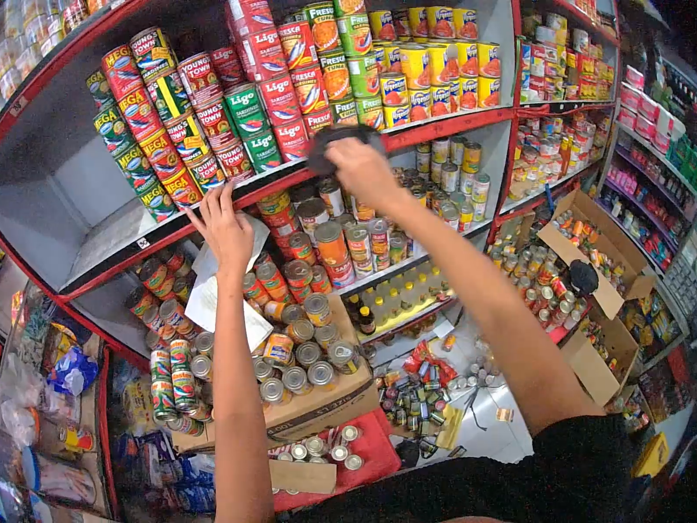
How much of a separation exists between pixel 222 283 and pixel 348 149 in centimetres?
28.5

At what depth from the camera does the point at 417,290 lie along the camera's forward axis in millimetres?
1053

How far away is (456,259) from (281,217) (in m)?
0.430

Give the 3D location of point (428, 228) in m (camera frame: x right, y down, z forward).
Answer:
(0.113, -0.046, 0.363)

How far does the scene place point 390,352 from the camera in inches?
55.27

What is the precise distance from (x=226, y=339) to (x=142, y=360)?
629 millimetres

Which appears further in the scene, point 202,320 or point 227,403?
point 202,320

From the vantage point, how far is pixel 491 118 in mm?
498

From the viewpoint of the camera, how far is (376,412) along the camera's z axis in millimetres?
829

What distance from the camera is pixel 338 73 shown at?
0.359m

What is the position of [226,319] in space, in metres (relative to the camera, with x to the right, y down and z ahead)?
(-0.173, 0.084, 0.348)

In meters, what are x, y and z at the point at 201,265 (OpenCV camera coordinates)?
(-0.376, 0.012, 0.615)

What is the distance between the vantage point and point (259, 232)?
0.601m

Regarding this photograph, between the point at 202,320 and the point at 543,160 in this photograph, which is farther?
the point at 543,160

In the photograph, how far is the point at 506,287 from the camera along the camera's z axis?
0.293m

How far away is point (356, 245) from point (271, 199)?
0.748 ft

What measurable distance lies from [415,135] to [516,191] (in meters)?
0.631

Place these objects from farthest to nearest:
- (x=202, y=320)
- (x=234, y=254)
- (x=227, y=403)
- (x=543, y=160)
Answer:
1. (x=543, y=160)
2. (x=202, y=320)
3. (x=234, y=254)
4. (x=227, y=403)

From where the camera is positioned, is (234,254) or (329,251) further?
(329,251)

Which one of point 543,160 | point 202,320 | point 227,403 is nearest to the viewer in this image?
point 227,403

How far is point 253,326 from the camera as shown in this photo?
0.519 m

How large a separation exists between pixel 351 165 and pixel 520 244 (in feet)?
3.767

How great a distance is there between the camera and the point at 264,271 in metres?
0.615
